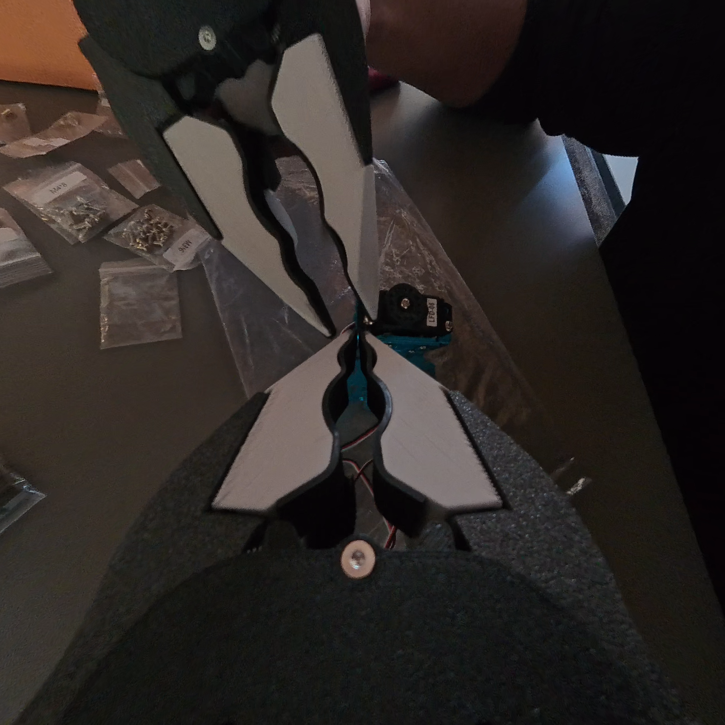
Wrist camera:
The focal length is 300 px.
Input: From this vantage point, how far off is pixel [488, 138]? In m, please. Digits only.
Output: 0.324
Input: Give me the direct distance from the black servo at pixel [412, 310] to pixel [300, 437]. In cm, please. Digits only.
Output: 9.5
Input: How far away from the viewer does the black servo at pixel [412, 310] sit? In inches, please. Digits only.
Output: 6.0
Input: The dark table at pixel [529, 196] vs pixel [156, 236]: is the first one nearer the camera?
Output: No
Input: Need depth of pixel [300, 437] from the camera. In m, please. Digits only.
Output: 0.080
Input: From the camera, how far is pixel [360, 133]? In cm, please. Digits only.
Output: 11.0
